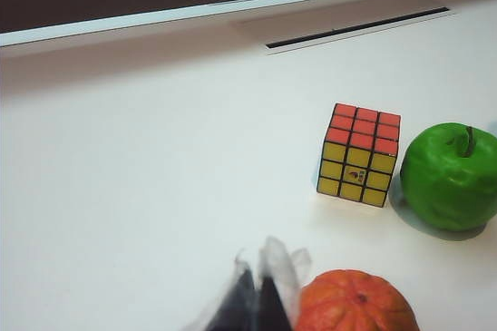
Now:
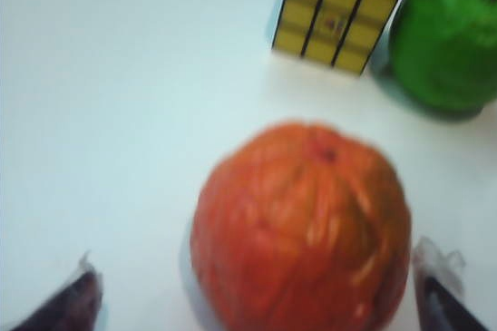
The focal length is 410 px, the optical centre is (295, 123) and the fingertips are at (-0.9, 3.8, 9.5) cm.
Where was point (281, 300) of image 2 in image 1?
out of view
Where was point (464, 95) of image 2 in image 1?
[459, 220]
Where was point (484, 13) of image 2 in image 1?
[456, 165]
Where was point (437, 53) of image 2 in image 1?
[430, 192]
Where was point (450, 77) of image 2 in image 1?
[442, 208]
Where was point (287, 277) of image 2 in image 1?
out of view
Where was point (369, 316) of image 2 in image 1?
out of view
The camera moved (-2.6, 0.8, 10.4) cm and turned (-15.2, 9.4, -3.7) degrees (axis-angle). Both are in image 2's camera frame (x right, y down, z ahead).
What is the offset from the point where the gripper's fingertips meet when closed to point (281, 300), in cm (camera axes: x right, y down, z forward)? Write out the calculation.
Match in image 1: out of view, so can't triangulate
Depth ≈ 10.4 cm
Right of the camera = (x − centre x) × depth / focal length = (281 − 295) × 10.4 / 410 = -0.4 cm
Down from the camera = (y − centre y) × depth / focal length = (300 − 123) × 10.4 / 410 = 4.5 cm
From the fingertips = (right, down, depth) − fingertips = (-0.4, 4.5, 10.4) − (-0.9, 3.8, 9.5) = (0.5, 0.7, 0.9) cm
Between the fingers? maybe
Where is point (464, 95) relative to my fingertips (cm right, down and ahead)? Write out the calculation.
Match in image 1: (459, 220)
Lens distortion: small
Corrected for the turn = (459, 220) rotated by (15.2, -9.4, 3.7) degrees = (379, 115)
Disparity in x = 379 − 464 = -85 px
Pixels from centre = 379 − 295 = 84 px
Depth = (focal length × move right − pixels from centre × move ahead) / disparity = (410 × (-2.6) − 84 × 10.4) / (-85) = (-1066 − 873.6) / (-85) = -1939.6 / (-85) = 22.8 cm
Right of the camera = (x − centre x) × depth / focal length = (464 − 295) × 22.8 / 410 = 9.4 cm
Down from the camera = (y − centre y) × depth / focal length = (95 − 123) × 22.8 / 410 = -1.6 cm
From the fingertips = (right, down, depth) − fingertips = (9.4, -1.6, 22.8) − (-0.9, 3.8, 9.5) = (10.3, -5.4, 13.3) cm
Between the fingers? no
